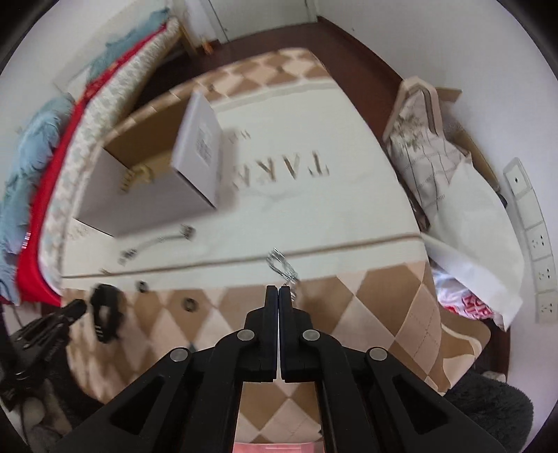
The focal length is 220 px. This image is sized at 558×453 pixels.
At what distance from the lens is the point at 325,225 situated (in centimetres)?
18.0

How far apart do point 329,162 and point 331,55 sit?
4.283ft

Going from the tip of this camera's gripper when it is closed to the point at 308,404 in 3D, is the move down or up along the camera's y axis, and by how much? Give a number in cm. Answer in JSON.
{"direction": "down", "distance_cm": 10.1}

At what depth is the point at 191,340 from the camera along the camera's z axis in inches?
6.83

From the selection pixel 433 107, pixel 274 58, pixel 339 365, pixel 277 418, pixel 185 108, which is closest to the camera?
pixel 339 365

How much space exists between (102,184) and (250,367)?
0.999 ft

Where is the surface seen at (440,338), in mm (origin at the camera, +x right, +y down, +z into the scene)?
(138, 86, 128)

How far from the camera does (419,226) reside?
50.0cm

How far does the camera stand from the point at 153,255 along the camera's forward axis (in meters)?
0.21

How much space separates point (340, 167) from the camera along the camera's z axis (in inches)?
7.66

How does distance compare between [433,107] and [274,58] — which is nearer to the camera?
[274,58]

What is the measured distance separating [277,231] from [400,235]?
109 millimetres

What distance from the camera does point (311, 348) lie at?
0.07 meters

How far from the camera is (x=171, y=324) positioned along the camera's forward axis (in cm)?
18.2

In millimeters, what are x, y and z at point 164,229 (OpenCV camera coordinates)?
(-126, -8, 217)

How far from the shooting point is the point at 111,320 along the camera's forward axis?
185 millimetres

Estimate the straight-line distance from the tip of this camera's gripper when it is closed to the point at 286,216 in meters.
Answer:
0.08

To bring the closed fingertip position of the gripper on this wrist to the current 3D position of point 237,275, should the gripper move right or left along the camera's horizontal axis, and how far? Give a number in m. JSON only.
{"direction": "left", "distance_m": 0.036}

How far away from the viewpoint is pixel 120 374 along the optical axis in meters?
0.17

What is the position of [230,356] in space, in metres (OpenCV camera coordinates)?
(-0.016, 0.040, 0.063)

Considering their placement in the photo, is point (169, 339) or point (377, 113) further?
point (377, 113)

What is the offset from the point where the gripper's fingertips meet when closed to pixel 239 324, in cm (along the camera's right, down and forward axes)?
(-3.3, 3.8, 4.1)

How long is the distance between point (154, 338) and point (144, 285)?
0.06 metres

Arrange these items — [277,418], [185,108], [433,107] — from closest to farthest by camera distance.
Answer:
[277,418] < [185,108] < [433,107]

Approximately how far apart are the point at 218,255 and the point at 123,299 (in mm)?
145

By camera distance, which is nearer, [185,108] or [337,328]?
[337,328]

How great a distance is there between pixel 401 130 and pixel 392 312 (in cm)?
50.3
